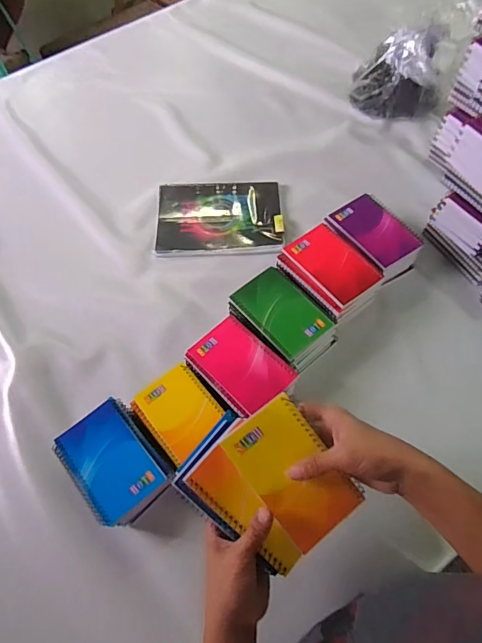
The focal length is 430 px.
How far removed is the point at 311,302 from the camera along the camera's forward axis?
23.64 inches

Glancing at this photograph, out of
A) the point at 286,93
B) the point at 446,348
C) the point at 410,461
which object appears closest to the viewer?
the point at 410,461

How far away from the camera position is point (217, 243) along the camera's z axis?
0.738 m

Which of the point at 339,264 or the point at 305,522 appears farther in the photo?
the point at 339,264

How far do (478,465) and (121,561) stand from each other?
1.483 feet

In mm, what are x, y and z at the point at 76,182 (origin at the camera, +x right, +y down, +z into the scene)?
(-308, -260, 819)

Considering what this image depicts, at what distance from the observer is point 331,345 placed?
63.3cm

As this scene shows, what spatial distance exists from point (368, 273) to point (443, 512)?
1.094 feet

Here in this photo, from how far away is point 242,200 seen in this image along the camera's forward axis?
77.6 centimetres

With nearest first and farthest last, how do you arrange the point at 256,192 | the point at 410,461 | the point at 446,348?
1. the point at 410,461
2. the point at 446,348
3. the point at 256,192

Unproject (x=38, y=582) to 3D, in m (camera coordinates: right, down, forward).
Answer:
(-0.243, 0.314, 0.514)

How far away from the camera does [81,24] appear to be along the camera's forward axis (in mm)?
2278

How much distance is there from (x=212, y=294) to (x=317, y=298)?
0.177 metres

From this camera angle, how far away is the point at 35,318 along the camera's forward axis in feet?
2.235

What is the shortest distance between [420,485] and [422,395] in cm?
22.9

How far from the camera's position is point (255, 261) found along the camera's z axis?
71.5 centimetres

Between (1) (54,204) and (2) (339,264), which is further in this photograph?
(1) (54,204)

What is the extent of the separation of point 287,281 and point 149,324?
0.223m

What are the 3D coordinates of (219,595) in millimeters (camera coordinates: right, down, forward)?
(-19, 246, 381)

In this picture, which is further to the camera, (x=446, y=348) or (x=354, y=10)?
(x=354, y=10)

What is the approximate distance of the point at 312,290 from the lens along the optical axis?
609mm

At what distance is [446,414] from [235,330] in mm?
300

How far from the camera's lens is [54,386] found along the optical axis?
624mm
